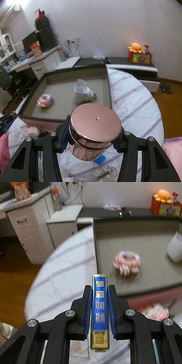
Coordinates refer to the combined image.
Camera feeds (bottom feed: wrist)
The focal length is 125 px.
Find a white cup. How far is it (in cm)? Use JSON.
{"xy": [178, 249], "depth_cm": 23.3}
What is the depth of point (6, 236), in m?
1.720
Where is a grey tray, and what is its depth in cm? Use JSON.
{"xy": [158, 283], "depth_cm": 22.3}
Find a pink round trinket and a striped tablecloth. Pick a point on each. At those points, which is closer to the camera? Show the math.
Pink round trinket: pixel (126, 263), depth: about 23.3 cm
Striped tablecloth: pixel (60, 269), depth: about 26.9 cm
Comparison: 23.3 < 26.9
Answer: pink round trinket
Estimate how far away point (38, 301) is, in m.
0.208
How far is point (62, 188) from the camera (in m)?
1.225
